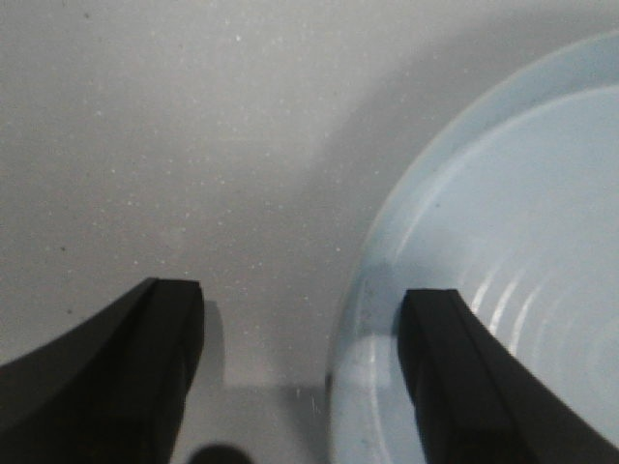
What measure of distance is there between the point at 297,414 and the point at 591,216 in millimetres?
99

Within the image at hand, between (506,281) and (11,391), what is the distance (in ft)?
0.383

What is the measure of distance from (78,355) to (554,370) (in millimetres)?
124

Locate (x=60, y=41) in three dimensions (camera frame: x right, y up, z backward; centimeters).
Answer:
(-6.4, 4.3, -12.3)

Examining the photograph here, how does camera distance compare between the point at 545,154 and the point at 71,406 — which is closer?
the point at 71,406

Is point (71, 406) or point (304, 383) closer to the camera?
point (71, 406)

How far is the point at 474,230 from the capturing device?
13.0 cm

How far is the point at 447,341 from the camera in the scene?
0.094 meters

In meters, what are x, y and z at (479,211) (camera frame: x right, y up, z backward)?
(0.046, 0.000, -0.130)

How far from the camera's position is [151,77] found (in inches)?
4.90

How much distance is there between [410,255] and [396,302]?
1.3 centimetres

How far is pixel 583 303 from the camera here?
13.5 centimetres

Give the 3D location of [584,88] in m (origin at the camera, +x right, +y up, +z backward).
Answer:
(0.072, 0.032, -0.126)

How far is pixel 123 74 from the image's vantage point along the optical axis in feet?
0.407

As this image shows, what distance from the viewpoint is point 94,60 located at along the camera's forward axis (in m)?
0.123

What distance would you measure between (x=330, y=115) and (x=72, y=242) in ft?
0.250

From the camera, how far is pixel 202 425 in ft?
0.435

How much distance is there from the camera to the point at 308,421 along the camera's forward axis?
0.440ft

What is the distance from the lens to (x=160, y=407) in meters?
0.075

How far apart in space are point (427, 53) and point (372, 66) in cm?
1.5
